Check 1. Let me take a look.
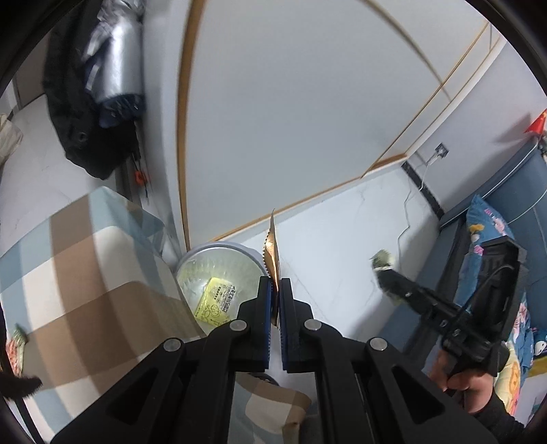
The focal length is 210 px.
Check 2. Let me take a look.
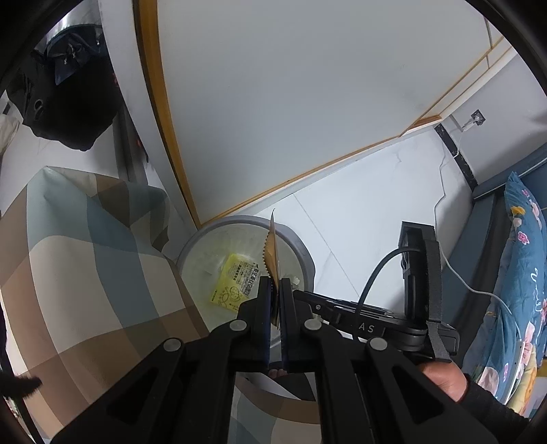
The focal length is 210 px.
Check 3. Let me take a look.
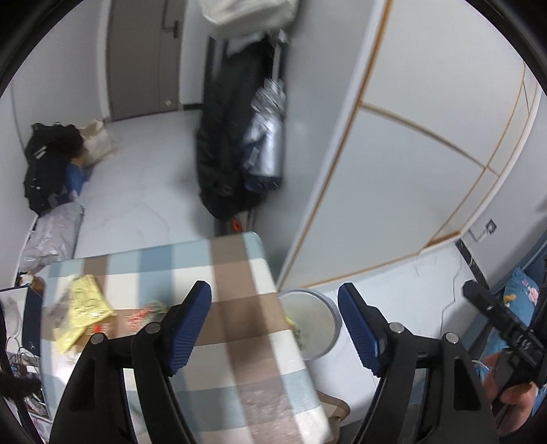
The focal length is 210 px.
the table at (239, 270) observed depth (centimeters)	32.3
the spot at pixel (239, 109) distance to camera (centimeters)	34.5
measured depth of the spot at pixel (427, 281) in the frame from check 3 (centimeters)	90.3
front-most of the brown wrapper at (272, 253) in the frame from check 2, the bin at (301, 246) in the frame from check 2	brown wrapper
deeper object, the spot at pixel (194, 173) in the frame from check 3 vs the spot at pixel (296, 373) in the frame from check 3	spot at pixel (194, 173) in the frame from check 3
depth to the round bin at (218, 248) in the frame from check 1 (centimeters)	41.6
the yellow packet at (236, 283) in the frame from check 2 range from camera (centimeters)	44.6
